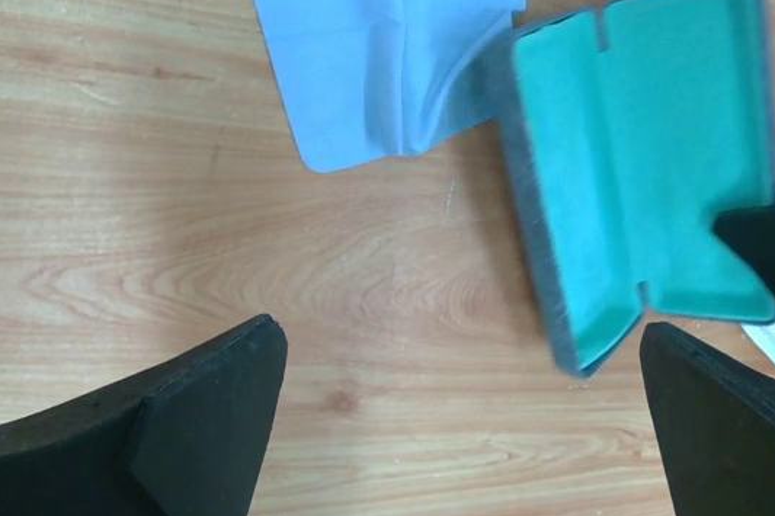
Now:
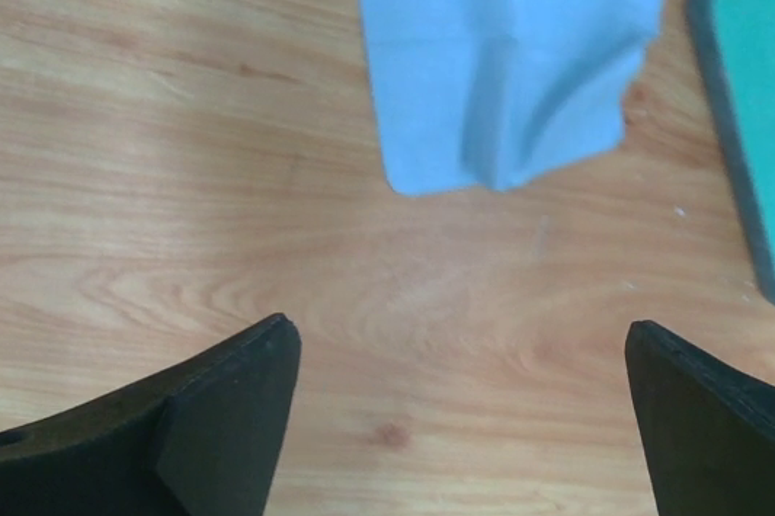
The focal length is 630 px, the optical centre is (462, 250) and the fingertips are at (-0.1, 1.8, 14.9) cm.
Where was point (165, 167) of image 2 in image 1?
[96, 168]
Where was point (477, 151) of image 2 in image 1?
[381, 127]
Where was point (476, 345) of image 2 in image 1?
[407, 306]
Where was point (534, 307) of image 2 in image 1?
[455, 266]
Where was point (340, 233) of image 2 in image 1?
[266, 213]
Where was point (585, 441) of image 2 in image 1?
[524, 388]
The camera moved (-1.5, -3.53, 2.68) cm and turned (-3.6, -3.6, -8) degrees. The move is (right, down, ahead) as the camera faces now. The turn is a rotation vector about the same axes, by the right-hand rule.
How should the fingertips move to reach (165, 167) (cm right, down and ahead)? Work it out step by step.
Match in image 1: (96, 168)
Lens distortion: small
Corrected for the turn = (96, 168) rotated by (3.6, 3.6, 8) degrees = (160, 84)
Parallax in y = 84 - 167 = -83 px
Pixels from centre = 84 - 250 = -166 px
Depth = (focal length * move down - pixels from centre * move ahead) / parallax = (630 * (-3.53) - (-166) * 2.68) / (-83) = (-2223.9 - (-444.88)) / (-83) = -1779.02 / (-83) = 21.4 cm
Right of the camera = (x - centre x) * depth / focal length = (165 - 462) * 21.4 / 630 = -10.1 cm
Down from the camera = (y - centre y) * depth / focal length = (167 - 250) * 21.4 / 630 = -2.8 cm
Offset = (right, down, depth) - fingertips = (-10.1, -2.8, 21.4) - (-0.1, 1.8, 14.9) = (-10.0, -4.6, 6.5) cm
If I closed now, would that point be between the fingertips? no
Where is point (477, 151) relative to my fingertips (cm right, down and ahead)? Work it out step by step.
Match in image 1: (381, 127)
Lens distortion: small
Corrected for the turn = (381, 127) rotated by (3.6, 3.6, 8) degrees = (441, 79)
Parallax in y = 79 - 151 = -72 px
Pixels from centre = 79 - 250 = -171 px
Depth = (focal length * move down - pixels from centre * move ahead) / parallax = (630 * (-3.53) - (-171) * 2.68) / (-72) = (-2223.9 - (-458.28)) / (-72) = -1765.62 / (-72) = 24.5 cm
Right of the camera = (x - centre x) * depth / focal length = (477 - 462) * 24.5 / 630 = 0.6 cm
Down from the camera = (y - centre y) * depth / focal length = (151 - 250) * 24.5 / 630 = -3.9 cm
Offset = (right, down, depth) - fingertips = (0.6, -3.9, 24.5) - (-0.1, 1.8, 14.9) = (0.7, -5.7, 9.6) cm
If I closed now, would that point be between the fingertips? no
